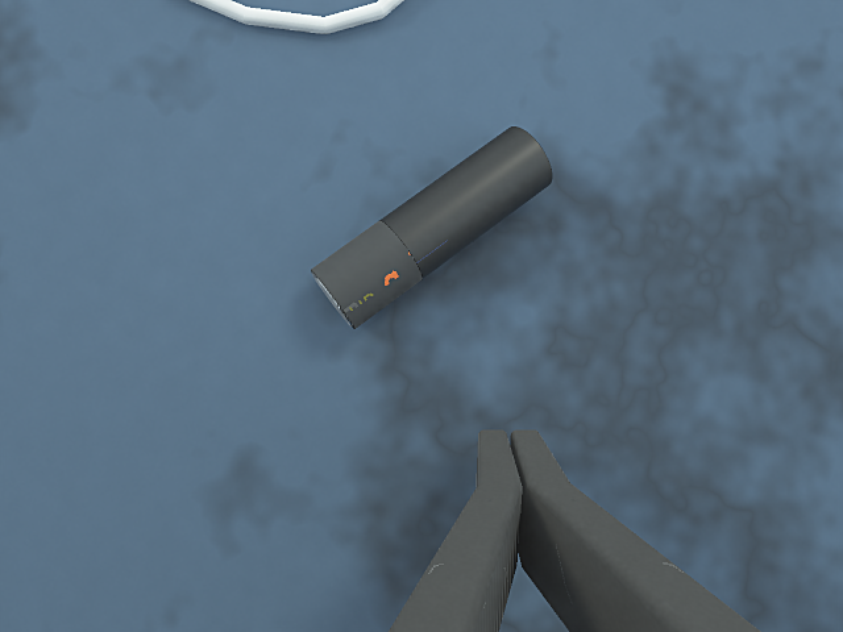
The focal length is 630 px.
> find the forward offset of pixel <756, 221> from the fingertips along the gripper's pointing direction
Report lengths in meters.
roughly 0.03 meters
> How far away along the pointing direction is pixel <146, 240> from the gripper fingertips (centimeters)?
roughly 2 centimeters
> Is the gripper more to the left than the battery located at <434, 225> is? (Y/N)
N
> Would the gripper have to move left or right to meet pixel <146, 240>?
left
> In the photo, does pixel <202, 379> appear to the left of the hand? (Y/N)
Y
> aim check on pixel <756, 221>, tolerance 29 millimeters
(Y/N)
N
